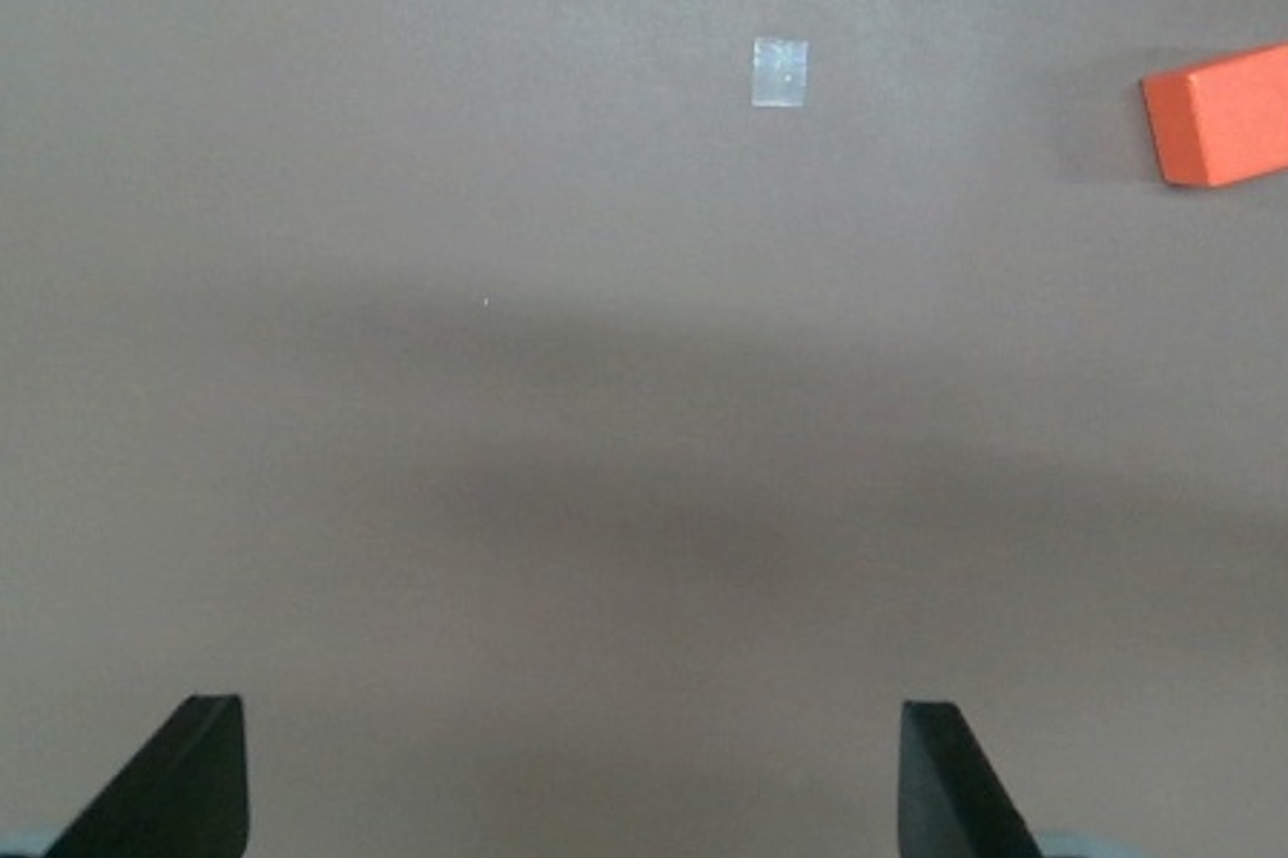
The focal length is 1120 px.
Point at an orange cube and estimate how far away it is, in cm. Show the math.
Pixel: (1232, 119)
Edge pixels: (1221, 57), (1251, 177)
Size in the image = sqrt((1251 - 1221)^2 + (177 - 57)^2) = 124 px
True size: about 5.1 cm
Distance from the camera = focal length * true size / size in the image = 1120 * 5.1 / 124 = 46.1 cm
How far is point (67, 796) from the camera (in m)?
0.57
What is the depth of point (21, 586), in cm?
55.5
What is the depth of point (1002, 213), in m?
0.51
